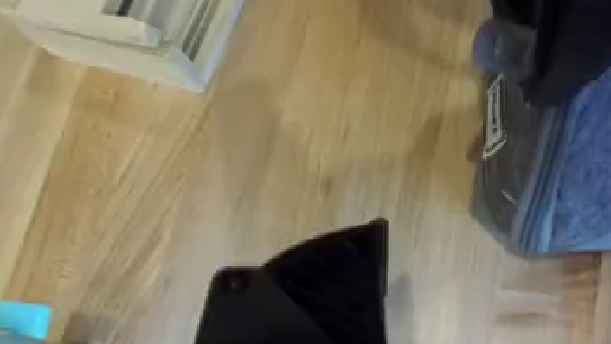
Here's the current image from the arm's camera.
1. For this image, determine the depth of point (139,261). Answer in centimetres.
36.6 cm.
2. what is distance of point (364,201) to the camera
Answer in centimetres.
33.8 cm.
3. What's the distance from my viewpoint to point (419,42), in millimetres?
362 mm.
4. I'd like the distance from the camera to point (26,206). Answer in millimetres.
401 mm.
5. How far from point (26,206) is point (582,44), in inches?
13.2 in.
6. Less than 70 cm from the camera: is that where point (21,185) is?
Yes.
